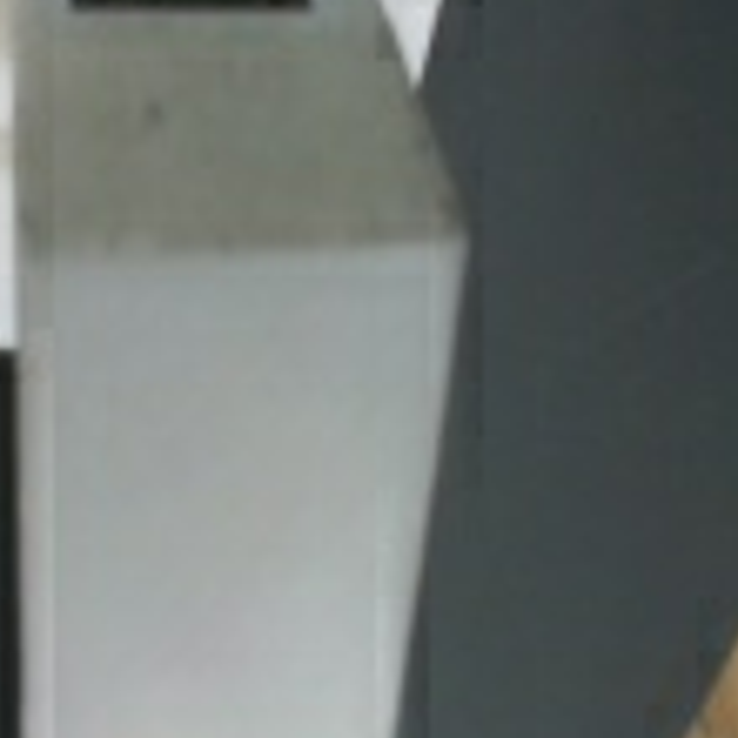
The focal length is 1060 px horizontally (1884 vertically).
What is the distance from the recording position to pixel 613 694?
30.5cm

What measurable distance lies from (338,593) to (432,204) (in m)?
0.018

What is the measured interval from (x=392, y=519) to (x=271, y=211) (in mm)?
17

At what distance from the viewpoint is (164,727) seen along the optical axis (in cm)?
8.0

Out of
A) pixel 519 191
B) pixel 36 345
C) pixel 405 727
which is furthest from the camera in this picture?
pixel 405 727

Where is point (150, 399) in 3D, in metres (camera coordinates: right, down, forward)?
(-0.014, 0.001, 0.069)

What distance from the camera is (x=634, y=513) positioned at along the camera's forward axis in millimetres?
269

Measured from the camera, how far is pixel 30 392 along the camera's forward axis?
0.067 meters

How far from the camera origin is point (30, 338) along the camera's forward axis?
66 millimetres

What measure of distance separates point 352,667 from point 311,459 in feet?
0.042

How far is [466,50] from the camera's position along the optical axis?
19.4cm

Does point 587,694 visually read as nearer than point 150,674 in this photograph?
No

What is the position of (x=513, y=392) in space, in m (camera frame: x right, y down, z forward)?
(0.031, 0.003, 0.239)

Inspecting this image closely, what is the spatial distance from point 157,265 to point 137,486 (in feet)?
0.034

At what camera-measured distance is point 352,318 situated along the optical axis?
0.072 metres

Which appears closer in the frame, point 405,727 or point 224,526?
point 224,526

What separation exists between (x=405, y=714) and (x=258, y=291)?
8.79 inches

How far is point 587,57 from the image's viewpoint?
20.2 centimetres

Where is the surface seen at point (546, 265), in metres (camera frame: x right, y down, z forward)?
(0.036, -0.012, 0.224)

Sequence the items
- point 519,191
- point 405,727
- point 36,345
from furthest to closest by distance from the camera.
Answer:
point 405,727, point 519,191, point 36,345

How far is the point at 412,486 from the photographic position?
7.8 centimetres

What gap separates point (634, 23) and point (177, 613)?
147mm
